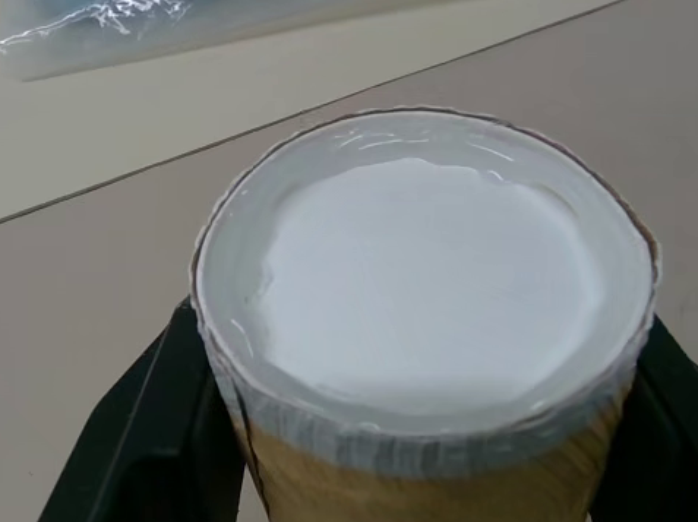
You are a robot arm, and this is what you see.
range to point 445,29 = 0.269 meters
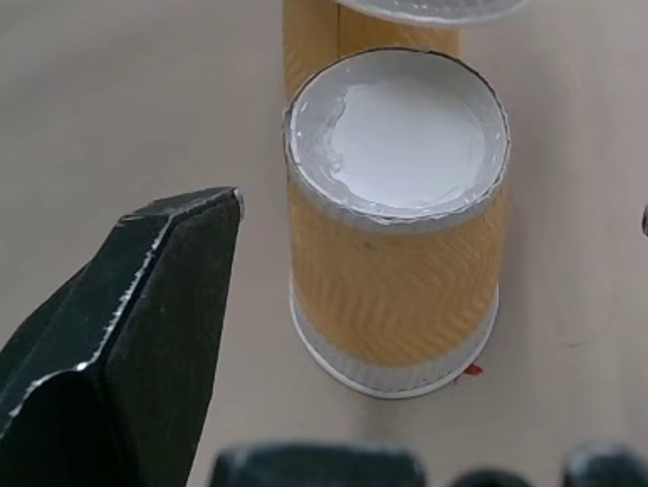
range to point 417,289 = 0.163 meters
